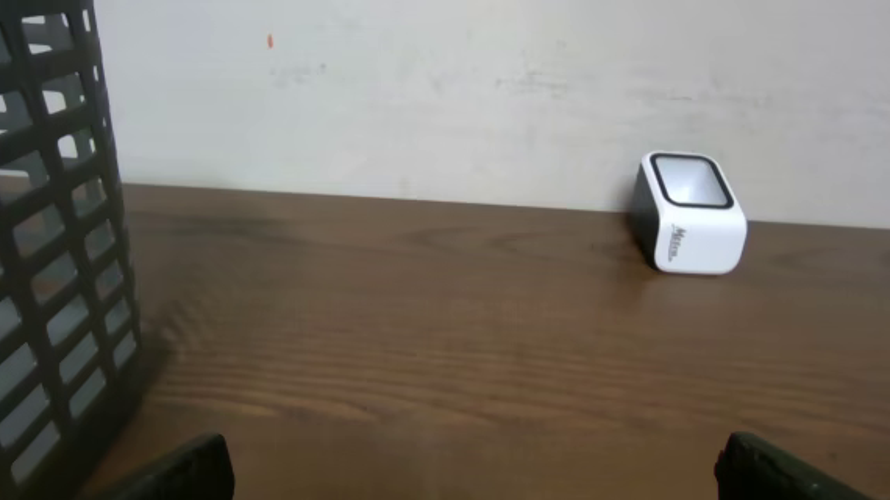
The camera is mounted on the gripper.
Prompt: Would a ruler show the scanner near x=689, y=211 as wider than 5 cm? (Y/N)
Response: Y.

